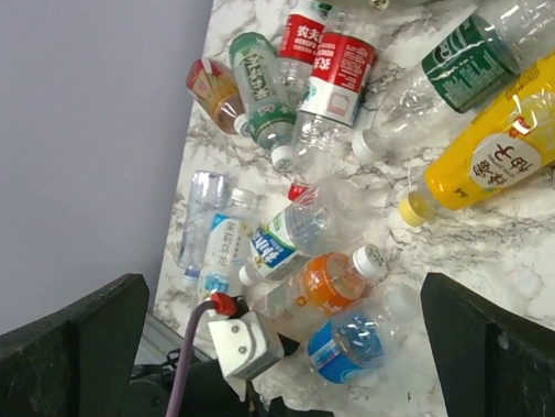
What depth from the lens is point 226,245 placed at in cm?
64.1

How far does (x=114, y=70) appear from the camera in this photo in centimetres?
86.9

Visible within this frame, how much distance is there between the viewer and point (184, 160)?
0.906m

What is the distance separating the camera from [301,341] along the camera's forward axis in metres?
0.538

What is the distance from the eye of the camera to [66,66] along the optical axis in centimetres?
82.3

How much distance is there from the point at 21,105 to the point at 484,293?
2.451 ft

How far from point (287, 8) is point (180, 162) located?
14.78 inches

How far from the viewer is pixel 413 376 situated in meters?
0.443

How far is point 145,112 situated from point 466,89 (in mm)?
657

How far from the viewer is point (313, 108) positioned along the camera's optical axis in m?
0.527

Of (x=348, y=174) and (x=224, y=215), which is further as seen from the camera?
(x=224, y=215)

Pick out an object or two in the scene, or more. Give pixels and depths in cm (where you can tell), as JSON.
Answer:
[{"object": "orange-labelled bottle", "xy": [318, 284], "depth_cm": 47.6}, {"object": "clear blue-labelled bottle", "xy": [345, 344]}]

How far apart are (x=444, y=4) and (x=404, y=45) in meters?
0.056

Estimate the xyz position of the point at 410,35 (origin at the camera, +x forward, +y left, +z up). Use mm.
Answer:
(512, -144, 187)

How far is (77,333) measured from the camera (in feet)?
0.337

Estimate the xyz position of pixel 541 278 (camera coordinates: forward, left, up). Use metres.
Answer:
(0.365, -0.210, -0.056)

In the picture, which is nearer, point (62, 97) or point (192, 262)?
point (192, 262)

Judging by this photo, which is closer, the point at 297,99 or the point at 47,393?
the point at 47,393
